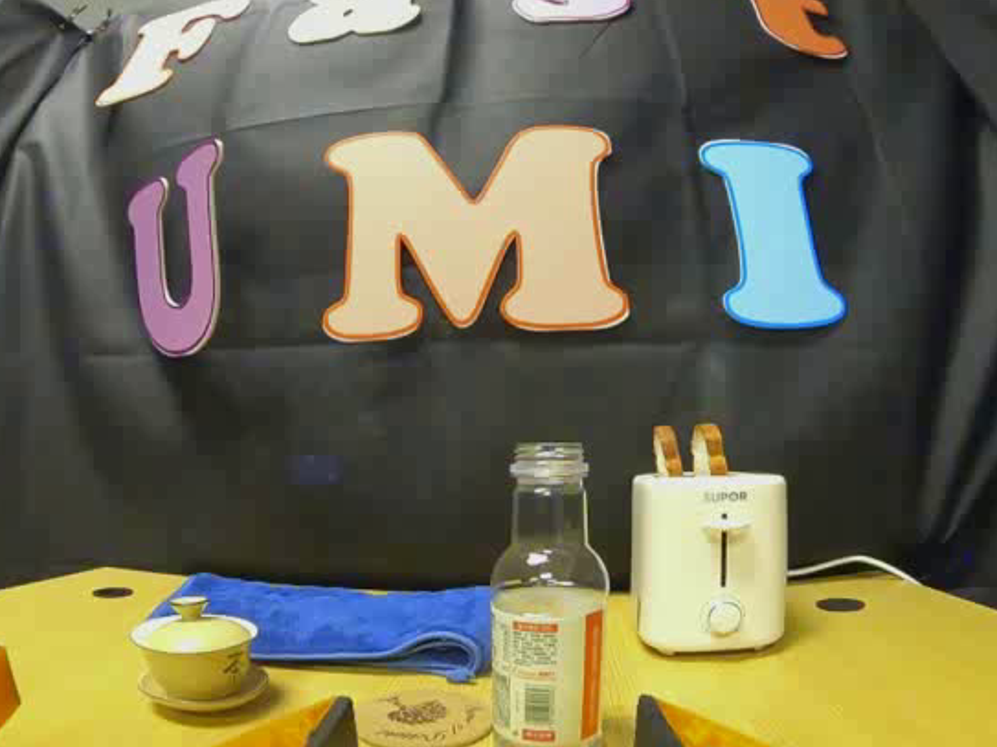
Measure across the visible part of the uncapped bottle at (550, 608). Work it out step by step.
Physical size ≈ 5.8 cm
Opposite edges: (493, 606), (606, 610)
Size in the image = √((606 - 493)² + (610 - 606)²) = 113 px
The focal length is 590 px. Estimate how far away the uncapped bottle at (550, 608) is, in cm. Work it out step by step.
Depth = focal length × physical size / size in the image = 590 × 5.8 / 113 = 30.3 cm
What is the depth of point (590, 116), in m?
0.67
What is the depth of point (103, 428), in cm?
68.4
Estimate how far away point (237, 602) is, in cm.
51.8
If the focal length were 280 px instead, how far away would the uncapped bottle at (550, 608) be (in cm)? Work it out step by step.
Depth = focal length × physical size / size in the image = 280 × 5.8 / 113 = 14.4 cm
